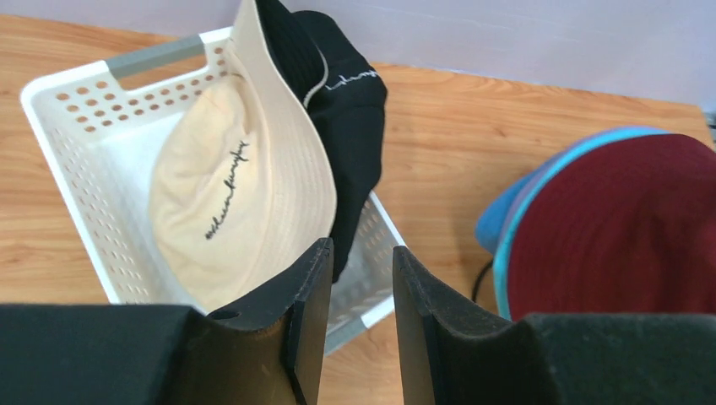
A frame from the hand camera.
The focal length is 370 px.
A point further along the ray from the beige hat at pixel <242, 196> past the dark red hat at pixel <612, 252> lies on which side of the dark red hat at pixel <612, 252>, left or right?
Answer: Right
A pointer held at the beige hat at pixel <242, 196> should indicate the dark red hat at pixel <612, 252>. Which way in the image does it aim horizontally, left or right?
Answer: Right
